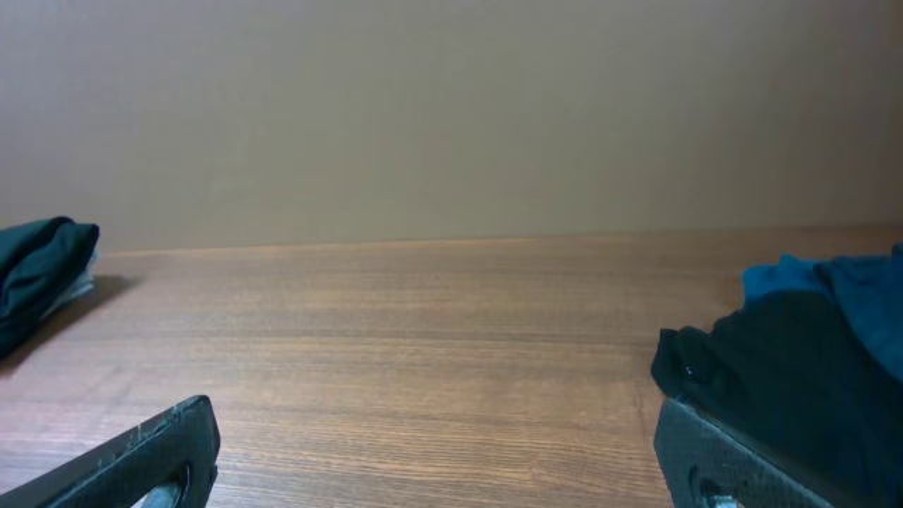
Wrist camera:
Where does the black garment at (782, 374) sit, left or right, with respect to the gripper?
right
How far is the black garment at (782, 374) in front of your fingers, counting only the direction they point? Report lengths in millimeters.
roughly 180 mm
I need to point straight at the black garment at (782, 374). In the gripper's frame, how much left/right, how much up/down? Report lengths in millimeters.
231 mm to the right, 136 mm down
